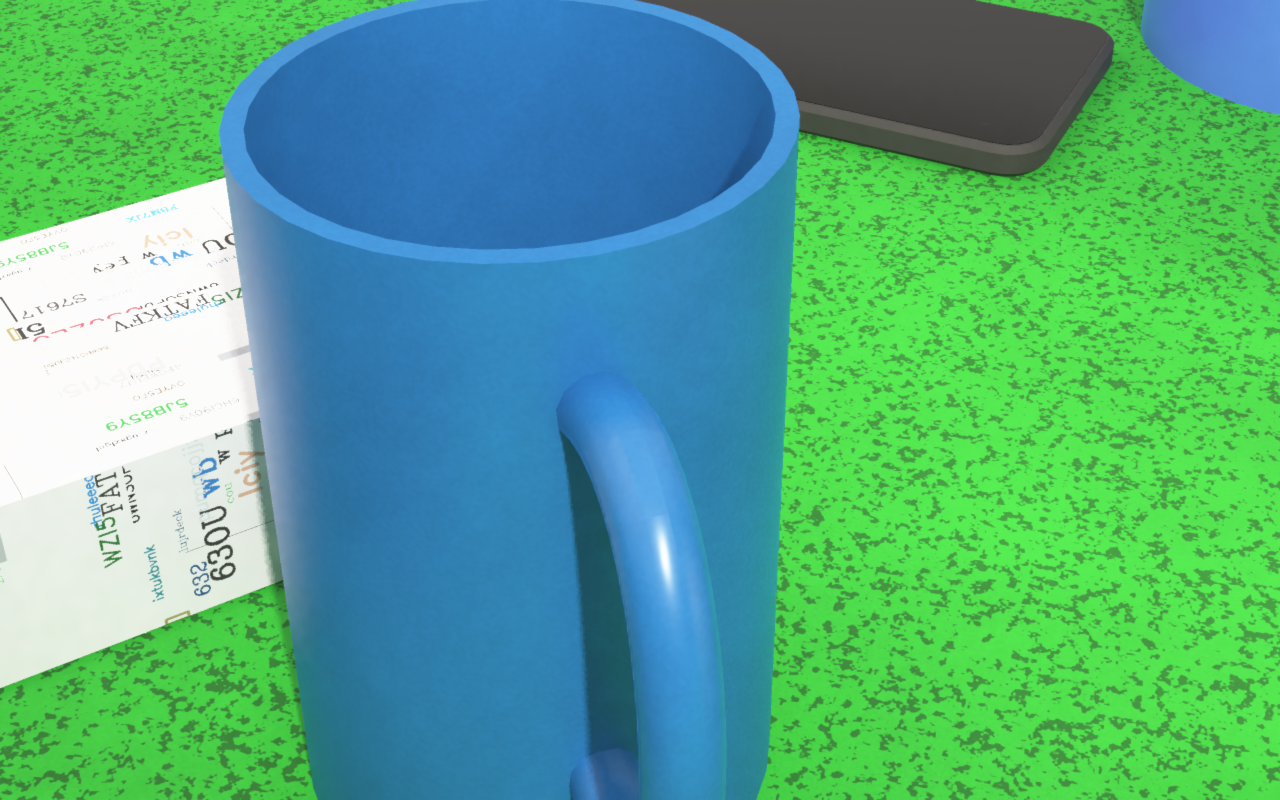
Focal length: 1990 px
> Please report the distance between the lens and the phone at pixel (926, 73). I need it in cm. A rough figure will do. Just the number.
48
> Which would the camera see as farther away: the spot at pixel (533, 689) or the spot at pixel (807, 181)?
spot at pixel (807, 181)
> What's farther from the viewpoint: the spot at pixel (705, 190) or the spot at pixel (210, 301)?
spot at pixel (210, 301)
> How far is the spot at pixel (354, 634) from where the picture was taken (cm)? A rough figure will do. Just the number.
26
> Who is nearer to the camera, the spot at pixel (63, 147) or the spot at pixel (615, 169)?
spot at pixel (615, 169)
